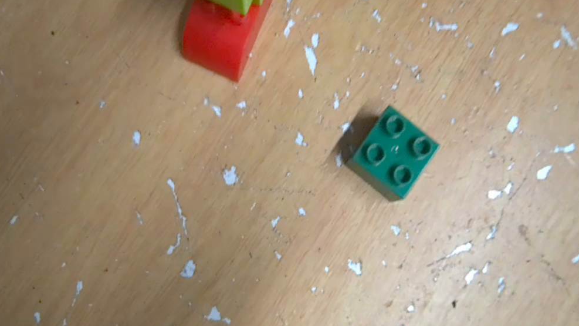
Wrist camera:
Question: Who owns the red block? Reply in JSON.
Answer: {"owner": null, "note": "can't tell from the photo"}

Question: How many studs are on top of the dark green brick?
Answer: The dark green brick has four studs on top.

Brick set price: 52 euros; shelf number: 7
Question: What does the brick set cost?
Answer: 52 euros

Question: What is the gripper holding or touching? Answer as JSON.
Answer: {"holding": null, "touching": null, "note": "no gripper contact is visible"}

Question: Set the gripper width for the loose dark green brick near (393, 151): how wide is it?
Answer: 0.031 m.

